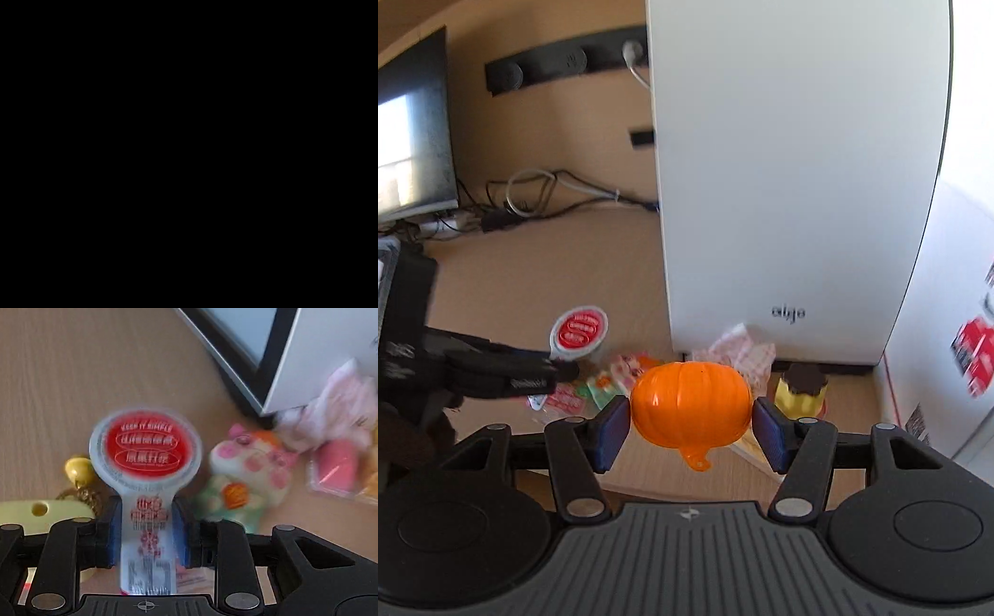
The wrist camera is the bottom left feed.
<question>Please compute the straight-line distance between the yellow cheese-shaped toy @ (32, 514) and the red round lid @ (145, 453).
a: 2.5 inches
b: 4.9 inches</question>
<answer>a</answer>
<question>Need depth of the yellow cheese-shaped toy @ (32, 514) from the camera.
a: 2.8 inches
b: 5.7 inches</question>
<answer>b</answer>
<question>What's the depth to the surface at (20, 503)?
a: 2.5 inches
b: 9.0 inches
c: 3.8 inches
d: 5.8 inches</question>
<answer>d</answer>
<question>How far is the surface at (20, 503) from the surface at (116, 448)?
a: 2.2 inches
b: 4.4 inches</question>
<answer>a</answer>
